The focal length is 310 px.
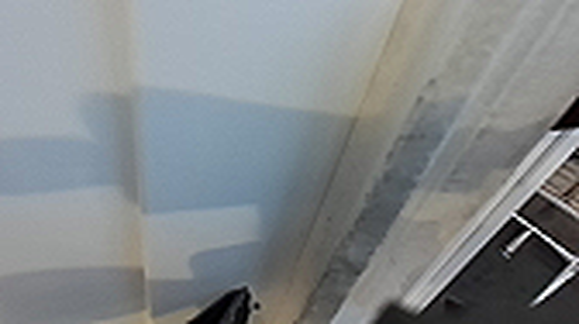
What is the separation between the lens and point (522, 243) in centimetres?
170.4

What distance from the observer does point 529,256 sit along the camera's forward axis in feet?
5.344

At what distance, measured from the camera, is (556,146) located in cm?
33.6

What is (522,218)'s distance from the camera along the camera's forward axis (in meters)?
1.831

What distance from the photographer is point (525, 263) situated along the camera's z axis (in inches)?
62.39

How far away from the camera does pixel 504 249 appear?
1640 millimetres

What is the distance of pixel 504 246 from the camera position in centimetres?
165.9
